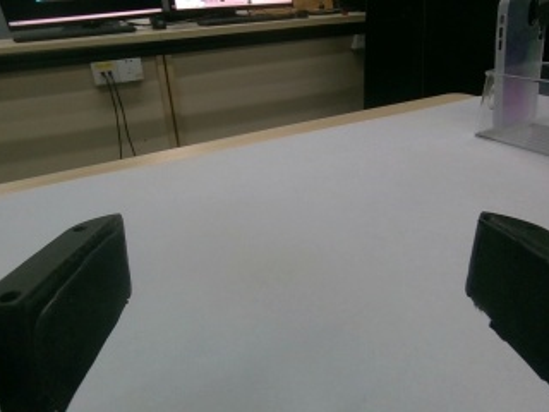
Q: The spot at pixel [328, 107] is further than the spot at pixel [45, 385] by how much? Roughly is fine.
A: 1.8 m.
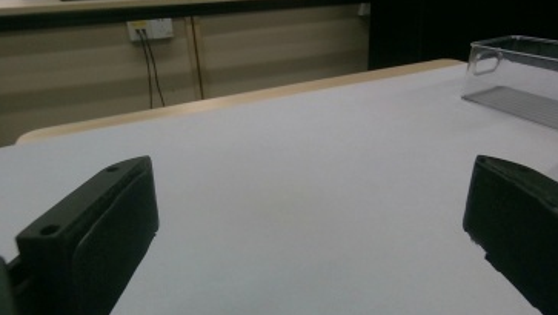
Q: The spot at pixel [160, 66] is further than the spot at pixel [208, 205] by how much? Roughly is fine.
A: 1.1 m.
